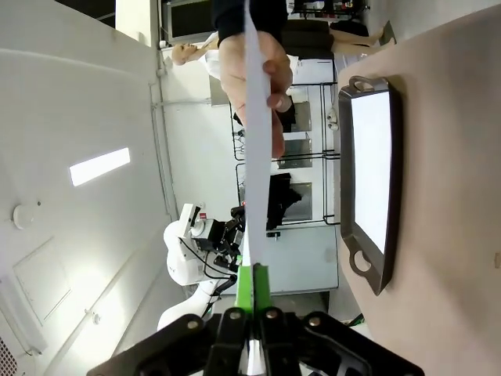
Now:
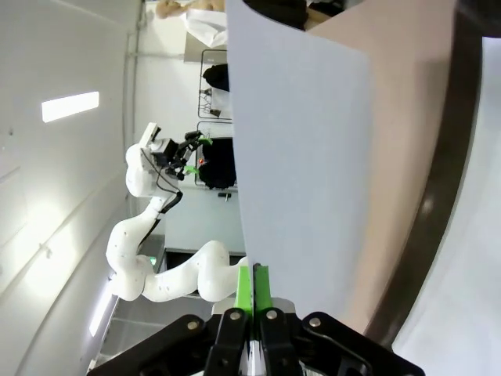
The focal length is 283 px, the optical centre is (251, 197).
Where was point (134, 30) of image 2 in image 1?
[155, 80]
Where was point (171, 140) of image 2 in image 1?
[214, 221]
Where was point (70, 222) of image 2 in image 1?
[116, 283]
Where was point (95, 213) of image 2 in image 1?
[141, 271]
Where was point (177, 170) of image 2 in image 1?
[228, 258]
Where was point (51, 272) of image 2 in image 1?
[100, 338]
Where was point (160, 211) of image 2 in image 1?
[212, 295]
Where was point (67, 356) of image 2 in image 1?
out of view
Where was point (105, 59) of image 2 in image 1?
[130, 113]
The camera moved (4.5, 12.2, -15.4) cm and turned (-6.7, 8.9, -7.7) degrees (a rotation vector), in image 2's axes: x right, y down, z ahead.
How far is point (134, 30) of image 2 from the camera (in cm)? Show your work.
Same point in image 1: (155, 80)
Lens distortion: too large to triangulate
Depth by eye ~ 386.7 cm
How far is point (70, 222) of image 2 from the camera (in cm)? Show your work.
Same point in image 1: (116, 283)
Lens distortion: too large to triangulate
Depth by eye ~ 271.6 cm
